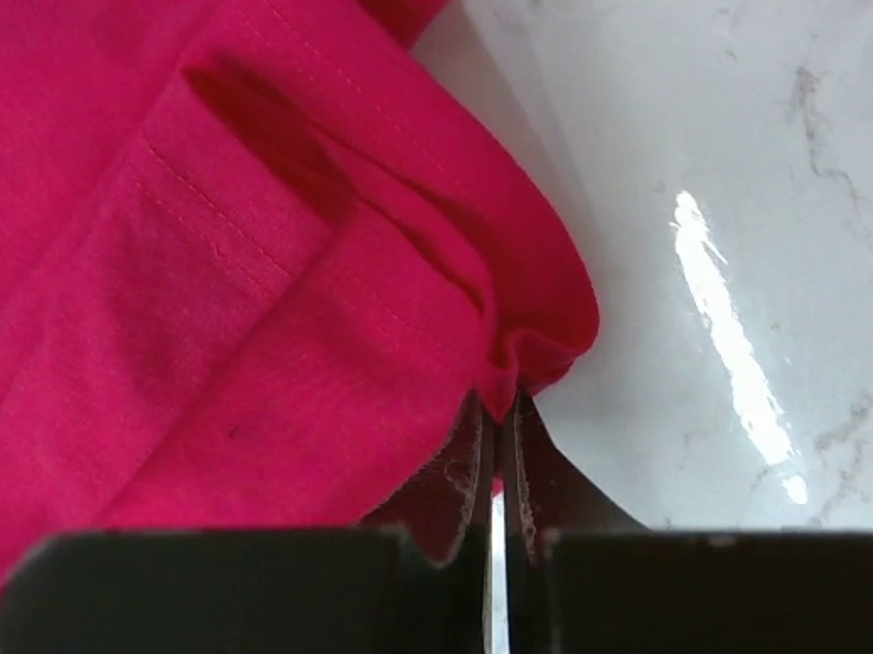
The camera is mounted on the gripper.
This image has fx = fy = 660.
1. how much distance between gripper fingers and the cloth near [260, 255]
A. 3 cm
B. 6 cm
B
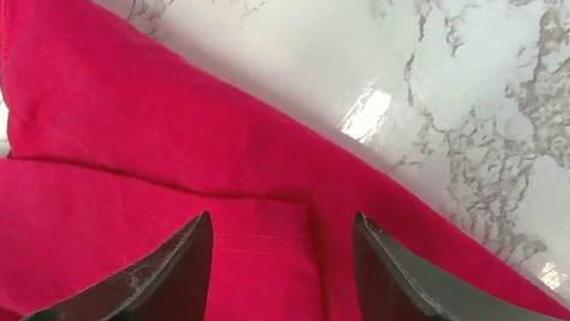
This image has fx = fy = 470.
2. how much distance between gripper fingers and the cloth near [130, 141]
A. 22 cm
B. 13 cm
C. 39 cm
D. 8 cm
D
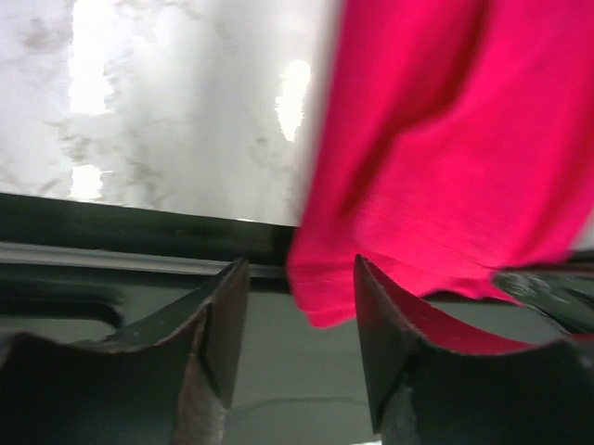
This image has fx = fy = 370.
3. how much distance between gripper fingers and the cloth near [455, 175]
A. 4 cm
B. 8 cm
B
